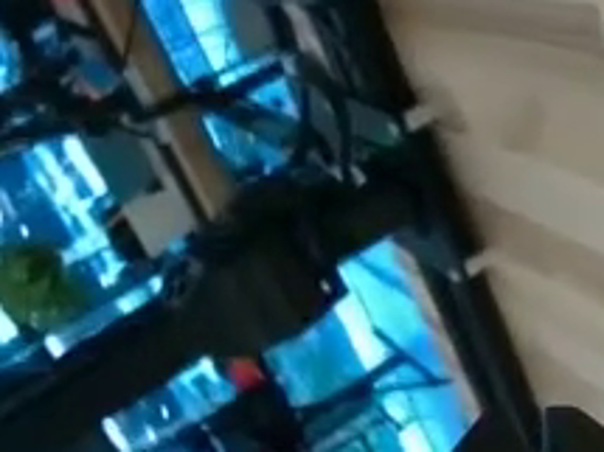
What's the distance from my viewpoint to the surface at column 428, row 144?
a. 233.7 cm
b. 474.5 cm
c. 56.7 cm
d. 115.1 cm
c.

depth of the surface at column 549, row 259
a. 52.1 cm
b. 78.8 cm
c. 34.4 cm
a.

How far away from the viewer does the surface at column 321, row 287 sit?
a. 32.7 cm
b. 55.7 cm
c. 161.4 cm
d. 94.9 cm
b.

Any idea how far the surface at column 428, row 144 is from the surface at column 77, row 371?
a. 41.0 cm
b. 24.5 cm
b.

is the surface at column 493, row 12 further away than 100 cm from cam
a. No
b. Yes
a.

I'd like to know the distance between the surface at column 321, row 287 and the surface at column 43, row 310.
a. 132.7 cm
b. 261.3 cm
a.

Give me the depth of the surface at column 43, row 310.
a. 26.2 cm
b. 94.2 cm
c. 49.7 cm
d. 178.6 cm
d.

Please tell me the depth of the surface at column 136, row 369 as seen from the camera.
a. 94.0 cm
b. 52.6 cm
b.

